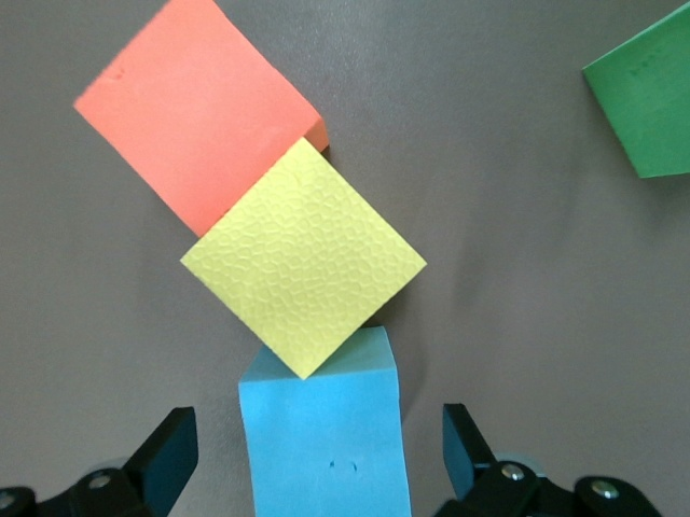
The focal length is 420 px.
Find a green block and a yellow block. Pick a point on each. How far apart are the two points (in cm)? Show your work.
Green block: at (638, 81), depth ≈ 17.0 cm
Yellow block: at (300, 259), depth ≈ 14.5 cm
Offset across the image ≈ 15.5 cm
Depth offset = 17.0 − 14.5 = 2.5 cm
Distance = √(offset across the image² + depth offset²) = √(15.5² + 2.5²) = 15.7 cm
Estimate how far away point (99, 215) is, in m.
0.203
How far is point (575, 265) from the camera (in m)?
0.205
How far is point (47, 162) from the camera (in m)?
0.200
